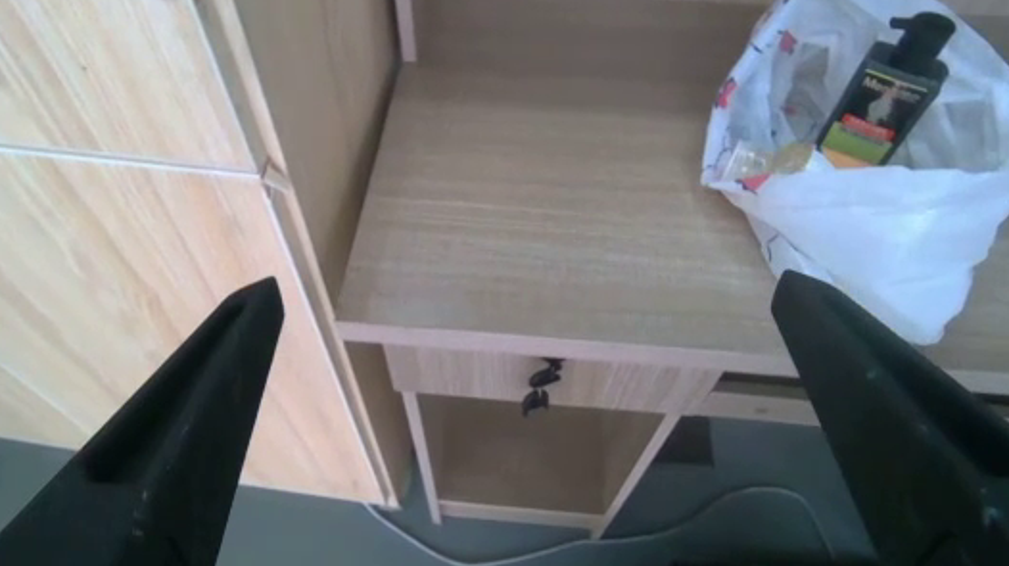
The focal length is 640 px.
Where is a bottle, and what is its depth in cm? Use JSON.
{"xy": [898, 79], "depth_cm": 49.2}
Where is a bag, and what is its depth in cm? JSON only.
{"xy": [885, 229], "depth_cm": 42.3}
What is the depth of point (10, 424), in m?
0.99
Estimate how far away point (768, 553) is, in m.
1.05
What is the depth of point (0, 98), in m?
0.40
